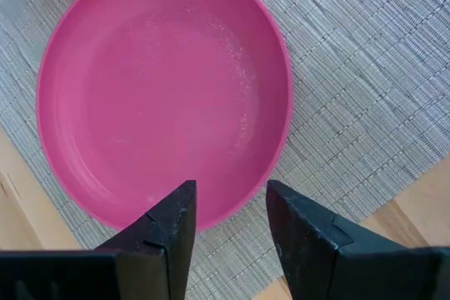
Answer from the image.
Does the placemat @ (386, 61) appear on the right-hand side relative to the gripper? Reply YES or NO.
YES.
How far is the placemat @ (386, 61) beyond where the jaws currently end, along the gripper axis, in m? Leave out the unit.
0.088
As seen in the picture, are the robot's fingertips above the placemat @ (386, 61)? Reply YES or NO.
NO.
